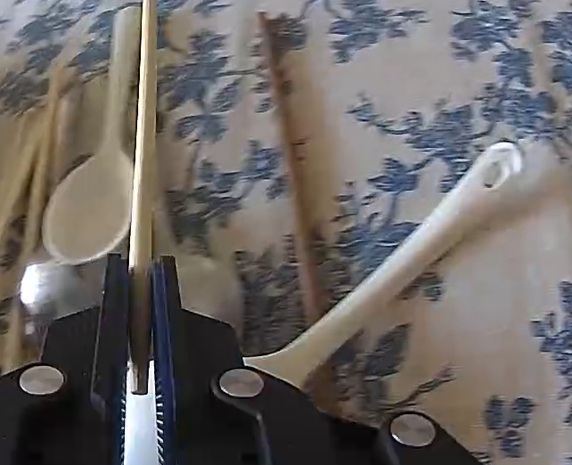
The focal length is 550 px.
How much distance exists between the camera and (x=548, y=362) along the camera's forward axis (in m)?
0.159

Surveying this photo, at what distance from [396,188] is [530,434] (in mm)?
98

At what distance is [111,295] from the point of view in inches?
4.05

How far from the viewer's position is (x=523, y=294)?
17.1 centimetres

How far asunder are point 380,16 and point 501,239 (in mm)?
124

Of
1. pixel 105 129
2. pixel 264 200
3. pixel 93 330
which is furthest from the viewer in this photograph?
pixel 105 129

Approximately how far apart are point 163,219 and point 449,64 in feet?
0.452

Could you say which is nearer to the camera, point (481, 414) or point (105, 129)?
point (481, 414)

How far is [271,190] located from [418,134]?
62mm

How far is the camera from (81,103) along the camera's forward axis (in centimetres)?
22.8

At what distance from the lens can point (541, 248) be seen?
17.8 centimetres

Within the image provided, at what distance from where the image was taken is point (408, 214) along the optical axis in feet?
0.623

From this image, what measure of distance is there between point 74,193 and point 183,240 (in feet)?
0.145

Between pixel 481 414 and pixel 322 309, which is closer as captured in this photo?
pixel 481 414

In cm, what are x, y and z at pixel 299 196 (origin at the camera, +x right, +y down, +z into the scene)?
(0.5, -1.3, 19.6)

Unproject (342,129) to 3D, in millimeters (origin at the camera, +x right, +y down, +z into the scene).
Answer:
(23, -39, 211)

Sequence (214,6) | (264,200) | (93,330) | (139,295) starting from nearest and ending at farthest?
(93,330)
(139,295)
(264,200)
(214,6)

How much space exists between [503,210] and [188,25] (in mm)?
170

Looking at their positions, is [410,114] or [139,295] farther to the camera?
[410,114]

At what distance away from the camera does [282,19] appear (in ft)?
0.813

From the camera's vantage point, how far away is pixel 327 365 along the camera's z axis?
0.165 m

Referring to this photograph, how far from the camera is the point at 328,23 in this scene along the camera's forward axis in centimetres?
24.4

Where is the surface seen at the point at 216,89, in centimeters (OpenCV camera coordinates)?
(-2.9, -6.1, 22.7)
